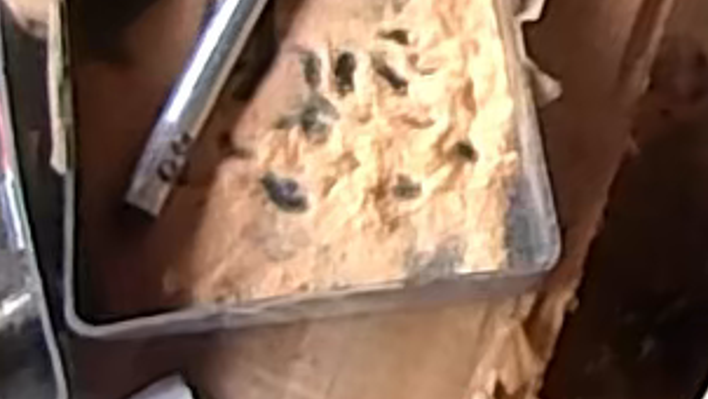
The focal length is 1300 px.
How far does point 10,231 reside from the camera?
0.471 m

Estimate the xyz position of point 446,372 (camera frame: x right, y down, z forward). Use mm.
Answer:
(33, 62, 475)

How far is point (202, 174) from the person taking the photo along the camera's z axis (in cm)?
48.1

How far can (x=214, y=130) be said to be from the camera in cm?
48.6

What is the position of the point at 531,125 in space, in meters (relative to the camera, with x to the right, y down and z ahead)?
(0.061, -0.026, 0.455)

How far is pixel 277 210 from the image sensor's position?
48.0cm

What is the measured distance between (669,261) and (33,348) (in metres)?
0.855

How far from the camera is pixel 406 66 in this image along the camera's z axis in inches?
19.45

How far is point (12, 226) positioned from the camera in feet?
1.542

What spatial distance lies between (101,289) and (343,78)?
120 mm

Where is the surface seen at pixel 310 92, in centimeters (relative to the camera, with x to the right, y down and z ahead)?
(-1.6, -4.0, 49.0)

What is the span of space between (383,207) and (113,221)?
99mm

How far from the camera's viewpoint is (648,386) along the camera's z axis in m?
1.181

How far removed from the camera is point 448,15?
499 millimetres

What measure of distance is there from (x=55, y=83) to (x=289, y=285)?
111 mm

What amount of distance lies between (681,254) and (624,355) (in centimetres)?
10.9

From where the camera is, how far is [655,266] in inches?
48.20

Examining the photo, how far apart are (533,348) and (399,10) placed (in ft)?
0.447
